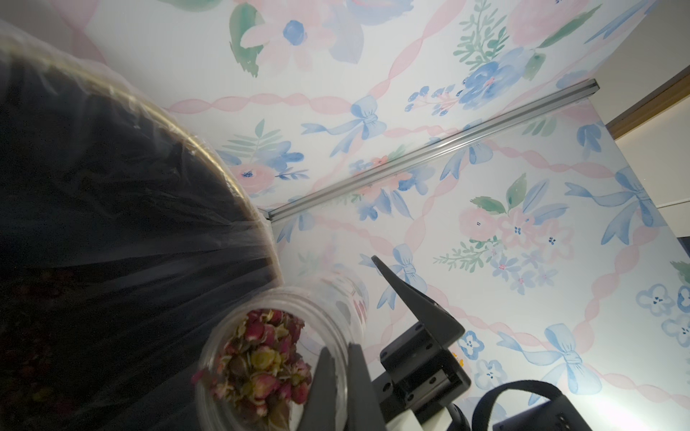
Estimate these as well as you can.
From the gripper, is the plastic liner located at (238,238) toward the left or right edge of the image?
left
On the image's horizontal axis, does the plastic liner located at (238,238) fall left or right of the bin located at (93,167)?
right
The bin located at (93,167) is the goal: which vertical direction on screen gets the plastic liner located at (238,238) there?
up
